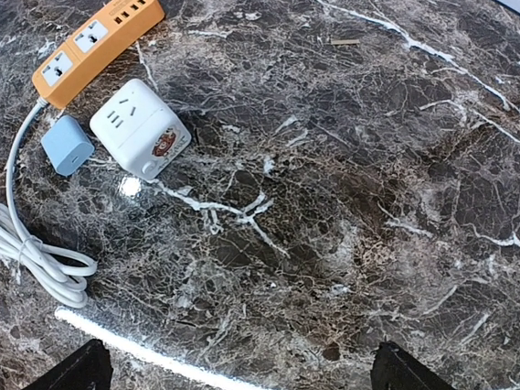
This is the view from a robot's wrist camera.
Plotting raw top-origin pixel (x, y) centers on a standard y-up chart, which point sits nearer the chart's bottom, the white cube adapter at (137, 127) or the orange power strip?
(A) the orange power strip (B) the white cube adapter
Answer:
A
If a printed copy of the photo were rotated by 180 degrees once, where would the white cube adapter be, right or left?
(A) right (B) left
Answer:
A
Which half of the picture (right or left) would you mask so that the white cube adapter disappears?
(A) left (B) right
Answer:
A
